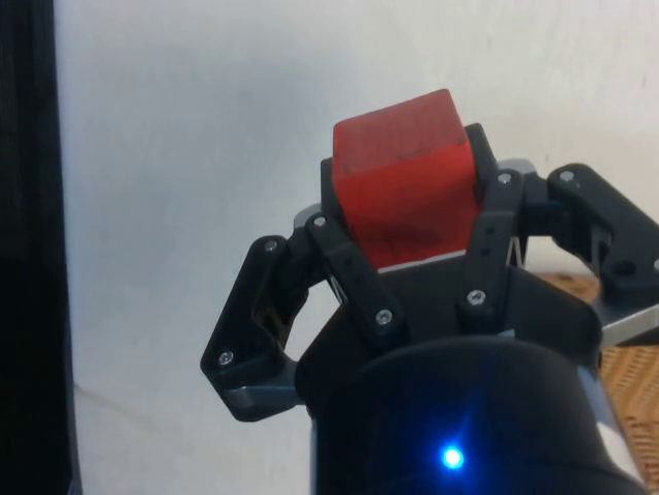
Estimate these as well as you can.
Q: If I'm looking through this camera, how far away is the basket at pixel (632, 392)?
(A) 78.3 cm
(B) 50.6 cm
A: B
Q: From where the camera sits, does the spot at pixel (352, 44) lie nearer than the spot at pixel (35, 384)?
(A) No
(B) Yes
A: B
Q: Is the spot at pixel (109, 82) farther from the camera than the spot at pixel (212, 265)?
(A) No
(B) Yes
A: A
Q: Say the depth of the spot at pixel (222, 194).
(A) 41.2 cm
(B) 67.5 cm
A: A
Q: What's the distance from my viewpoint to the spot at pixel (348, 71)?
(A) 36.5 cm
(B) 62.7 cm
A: A
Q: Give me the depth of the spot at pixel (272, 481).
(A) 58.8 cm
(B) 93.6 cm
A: A
